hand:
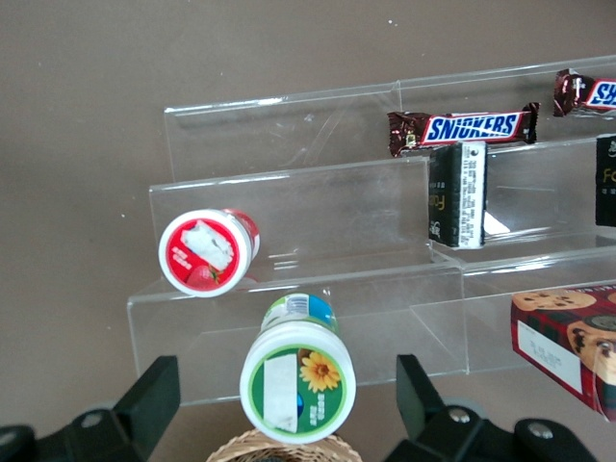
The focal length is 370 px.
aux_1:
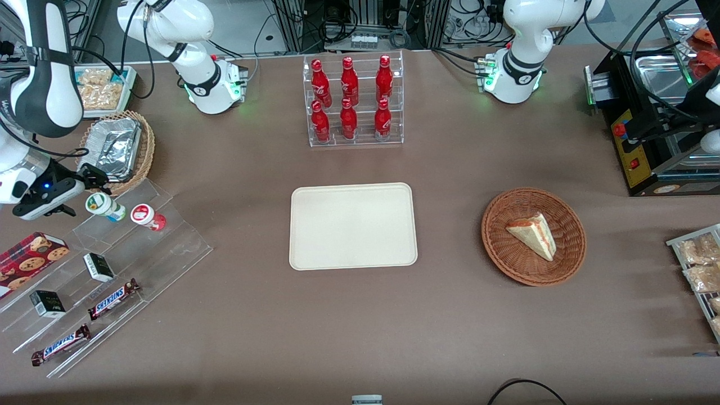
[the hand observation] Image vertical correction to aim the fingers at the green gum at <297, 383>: down
